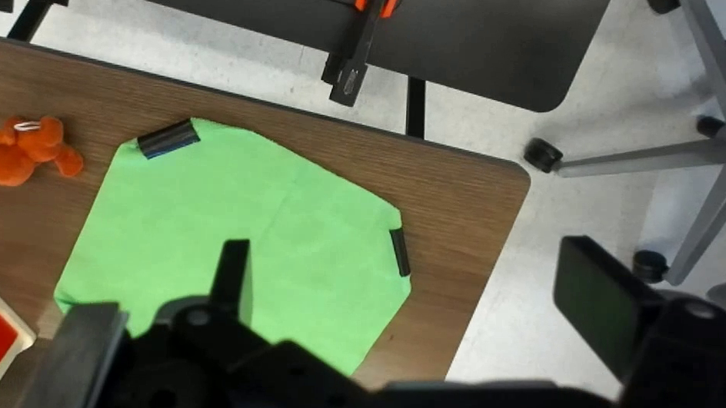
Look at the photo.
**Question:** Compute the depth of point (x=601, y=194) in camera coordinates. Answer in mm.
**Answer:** 1255 mm

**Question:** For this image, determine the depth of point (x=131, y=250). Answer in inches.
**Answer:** 20.4 in

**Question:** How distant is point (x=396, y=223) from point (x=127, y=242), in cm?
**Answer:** 25.3 cm

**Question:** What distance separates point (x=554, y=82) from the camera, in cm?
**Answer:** 48.3 cm

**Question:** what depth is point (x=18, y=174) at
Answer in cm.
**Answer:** 45.6 cm

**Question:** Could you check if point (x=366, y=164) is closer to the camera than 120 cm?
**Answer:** yes

